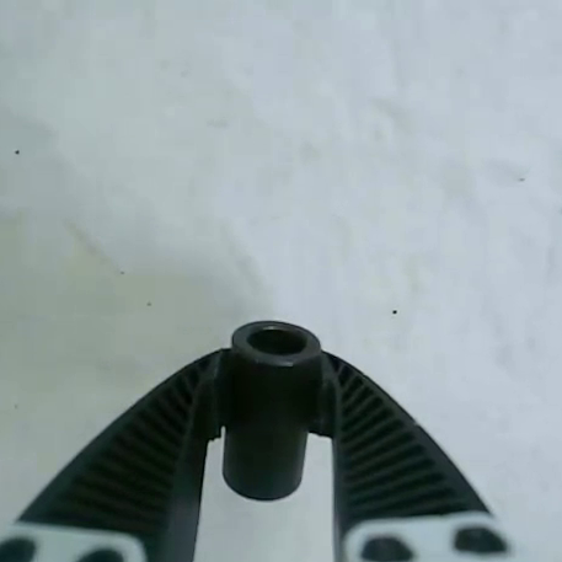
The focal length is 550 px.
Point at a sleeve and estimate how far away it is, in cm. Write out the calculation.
Location: (269, 431)
Edge pixels: (272, 499), (287, 323)
Size in the image = sqrt((287 - 272)^2 + (499 - 323)^2) = 177 px
Real size: about 4.2 cm
Distance = focal length * real size / size in the image = 550 * 4.2 / 177 = 13.1 cm
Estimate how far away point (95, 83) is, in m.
0.14
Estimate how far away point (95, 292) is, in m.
0.15
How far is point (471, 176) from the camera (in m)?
0.15
